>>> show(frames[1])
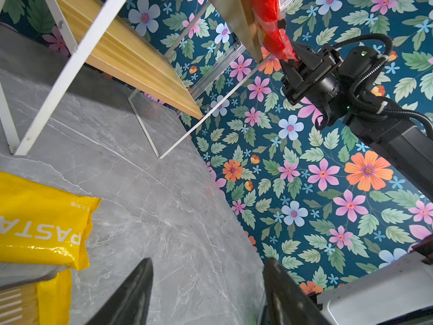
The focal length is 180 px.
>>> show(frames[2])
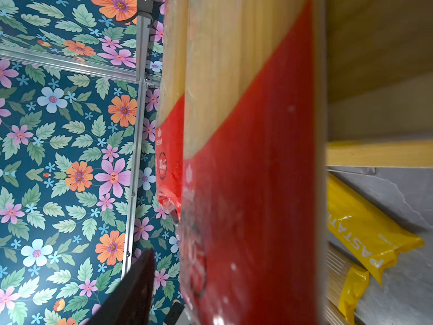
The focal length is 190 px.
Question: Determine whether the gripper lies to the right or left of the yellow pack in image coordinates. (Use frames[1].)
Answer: Right.

